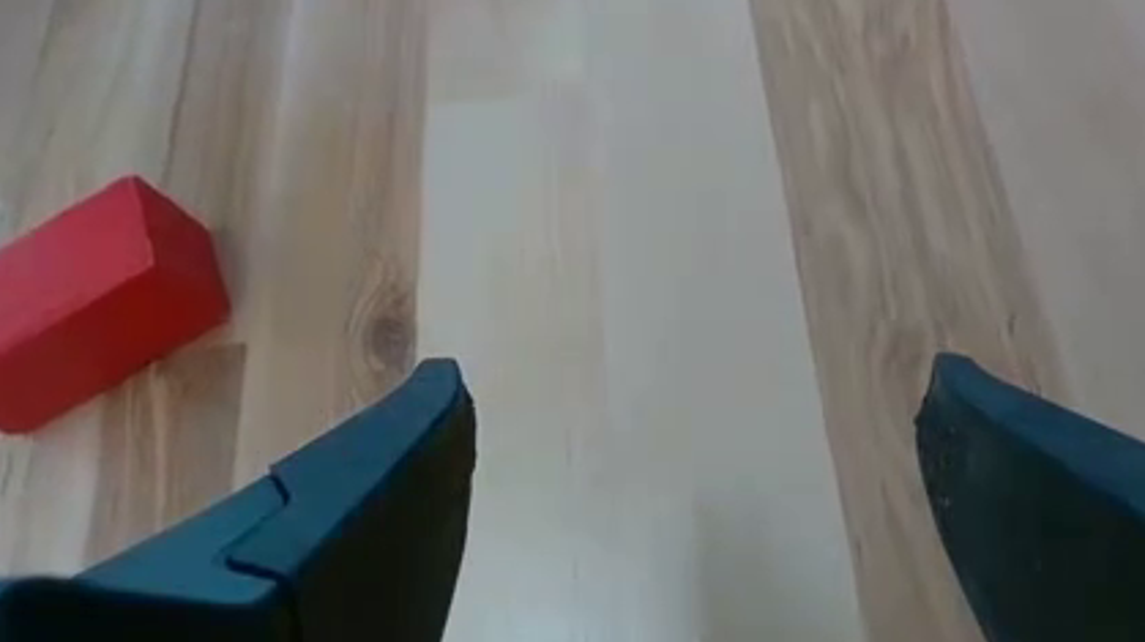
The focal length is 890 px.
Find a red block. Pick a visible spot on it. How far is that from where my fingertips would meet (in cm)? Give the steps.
Where the fingertips would meet: pixel (694, 406), depth ≈ 11.0 cm
Red block: pixel (69, 299), depth ≈ 19.5 cm
Ahead = object depth - fingertip depth = 19.5 - 11.0 = 8.5 cm
Right of the fingertips ≈ -13.1 cm
Down from the fingertips ≈ -0.8 cm
Total distance = √(ahead² + right² + down²) = √(8.5² + (-13.1)² + (-0.8)²) = 15.6 cm
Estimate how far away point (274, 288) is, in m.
0.221
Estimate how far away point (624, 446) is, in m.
0.184
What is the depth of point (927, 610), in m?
0.160
